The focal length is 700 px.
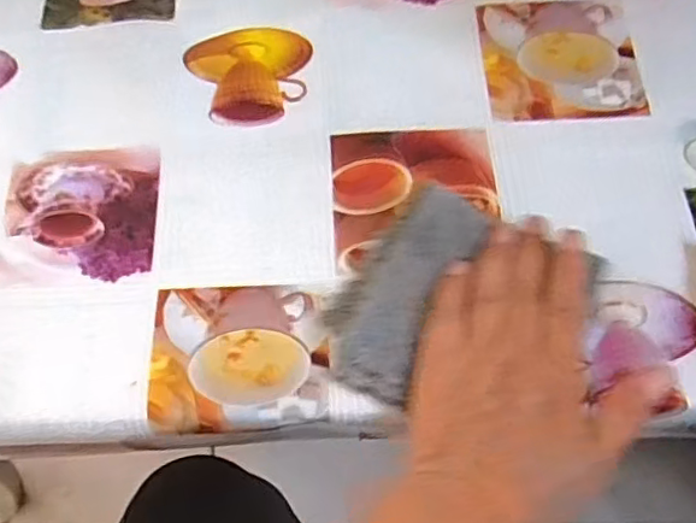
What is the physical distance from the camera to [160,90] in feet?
1.547

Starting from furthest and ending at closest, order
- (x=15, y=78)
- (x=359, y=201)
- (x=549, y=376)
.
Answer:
(x=15, y=78) → (x=359, y=201) → (x=549, y=376)

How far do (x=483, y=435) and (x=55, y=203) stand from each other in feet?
0.960

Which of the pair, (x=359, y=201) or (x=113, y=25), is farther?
(x=113, y=25)

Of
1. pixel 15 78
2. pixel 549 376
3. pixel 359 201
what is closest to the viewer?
pixel 549 376

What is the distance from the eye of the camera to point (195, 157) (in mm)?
448

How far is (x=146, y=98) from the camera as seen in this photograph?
46.9cm

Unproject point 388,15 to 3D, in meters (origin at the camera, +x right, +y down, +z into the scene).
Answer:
(0.026, -0.172, 0.500)

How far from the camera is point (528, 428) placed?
33.5 centimetres

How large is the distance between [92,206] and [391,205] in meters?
0.187

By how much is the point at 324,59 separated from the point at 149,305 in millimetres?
207

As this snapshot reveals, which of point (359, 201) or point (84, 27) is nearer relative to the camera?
point (359, 201)

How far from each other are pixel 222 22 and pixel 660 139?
0.301 m

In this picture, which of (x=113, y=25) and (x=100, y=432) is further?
(x=113, y=25)

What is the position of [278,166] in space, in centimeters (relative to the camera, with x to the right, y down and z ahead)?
(-4.5, -6.0, 44.5)

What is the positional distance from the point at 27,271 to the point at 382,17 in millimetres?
292

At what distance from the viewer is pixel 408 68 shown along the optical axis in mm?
479

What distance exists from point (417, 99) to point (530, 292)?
0.160 m

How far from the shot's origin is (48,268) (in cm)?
41.4

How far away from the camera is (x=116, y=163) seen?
1.469 feet

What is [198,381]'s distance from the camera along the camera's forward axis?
378 millimetres

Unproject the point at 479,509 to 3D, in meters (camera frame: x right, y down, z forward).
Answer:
(0.058, 0.112, 0.321)

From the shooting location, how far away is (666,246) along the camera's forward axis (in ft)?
1.375
